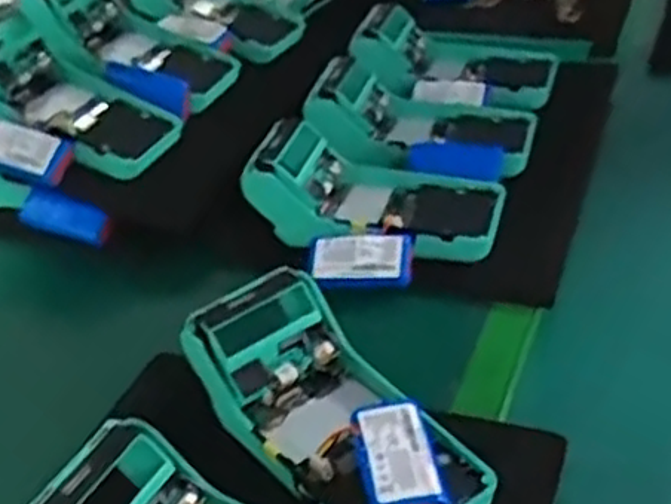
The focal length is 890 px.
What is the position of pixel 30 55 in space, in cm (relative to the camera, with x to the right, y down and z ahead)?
(-22.9, -14.7, 67.3)

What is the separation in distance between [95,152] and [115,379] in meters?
0.17

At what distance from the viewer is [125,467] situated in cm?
42.2

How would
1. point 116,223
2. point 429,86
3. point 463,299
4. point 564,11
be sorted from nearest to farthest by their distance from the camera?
point 463,299, point 116,223, point 429,86, point 564,11

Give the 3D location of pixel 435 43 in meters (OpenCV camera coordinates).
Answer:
(0.091, -0.189, 0.815)

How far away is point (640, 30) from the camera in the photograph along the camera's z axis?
42.70 inches

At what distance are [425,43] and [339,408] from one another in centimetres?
43.9

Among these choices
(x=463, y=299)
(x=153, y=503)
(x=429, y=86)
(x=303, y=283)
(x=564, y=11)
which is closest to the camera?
(x=153, y=503)

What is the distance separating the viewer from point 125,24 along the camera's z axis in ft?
2.50

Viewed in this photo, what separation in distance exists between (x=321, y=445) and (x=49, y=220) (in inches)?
12.45

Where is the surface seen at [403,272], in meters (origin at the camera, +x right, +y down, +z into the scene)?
(0.043, 0.013, 0.566)

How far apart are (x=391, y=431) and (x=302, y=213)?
214 millimetres

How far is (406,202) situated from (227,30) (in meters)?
0.25

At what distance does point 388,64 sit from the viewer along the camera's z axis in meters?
0.77

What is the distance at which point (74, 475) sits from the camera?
383 millimetres

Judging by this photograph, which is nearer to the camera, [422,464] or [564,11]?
[422,464]

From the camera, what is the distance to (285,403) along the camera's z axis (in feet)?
1.58

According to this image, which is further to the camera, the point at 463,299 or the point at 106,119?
the point at 106,119

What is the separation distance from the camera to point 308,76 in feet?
2.74

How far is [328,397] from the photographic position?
1.574 feet

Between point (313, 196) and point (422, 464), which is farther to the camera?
point (313, 196)

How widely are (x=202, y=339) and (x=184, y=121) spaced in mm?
284

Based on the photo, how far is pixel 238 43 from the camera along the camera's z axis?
78.5 centimetres
